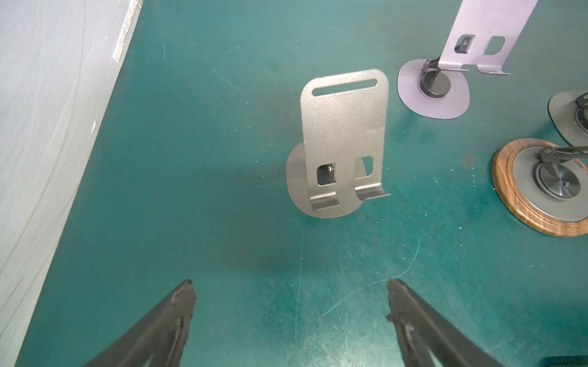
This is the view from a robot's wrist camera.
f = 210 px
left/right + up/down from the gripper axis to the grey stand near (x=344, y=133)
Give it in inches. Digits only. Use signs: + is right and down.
(1.5, -2.0)
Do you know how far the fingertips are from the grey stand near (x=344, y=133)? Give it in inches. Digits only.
3.9
